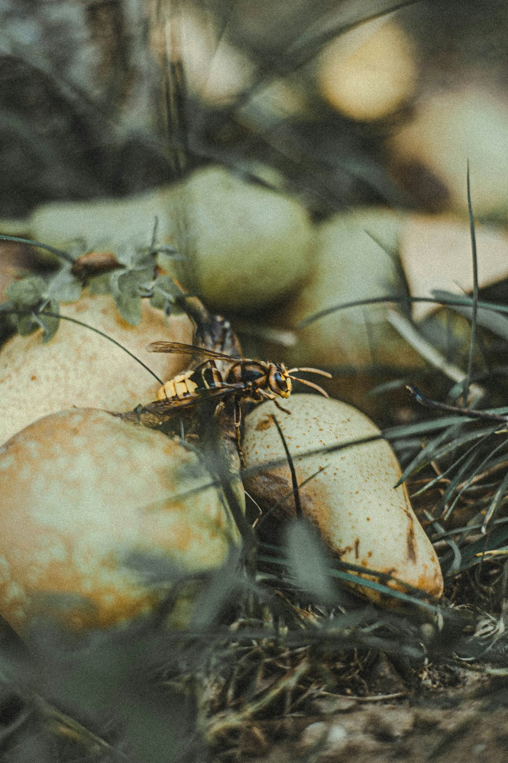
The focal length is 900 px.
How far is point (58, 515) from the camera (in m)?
0.149
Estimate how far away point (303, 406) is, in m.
0.187
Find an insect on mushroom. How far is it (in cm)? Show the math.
Pixel: (228, 380)
Opposite edges: (148, 348), (327, 393)
Apparent span = √((327 − 148)² + (393 − 348)²) = 185 px
Actual span ≈ 3.6 cm
Depth = focal length × actual span / apparent span = 900 × 3.6 / 185 = 17.5 cm
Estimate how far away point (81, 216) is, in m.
0.239
